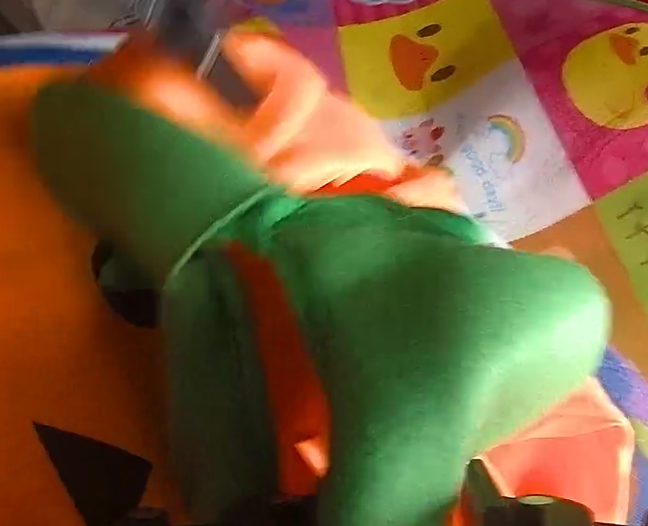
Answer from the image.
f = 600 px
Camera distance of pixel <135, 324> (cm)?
16.5 cm
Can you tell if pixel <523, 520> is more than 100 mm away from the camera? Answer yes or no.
no
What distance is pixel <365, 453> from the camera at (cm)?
8.8 cm
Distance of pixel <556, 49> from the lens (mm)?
524 mm
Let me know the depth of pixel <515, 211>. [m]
0.521 m
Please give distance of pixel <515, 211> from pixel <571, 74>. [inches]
5.6 in
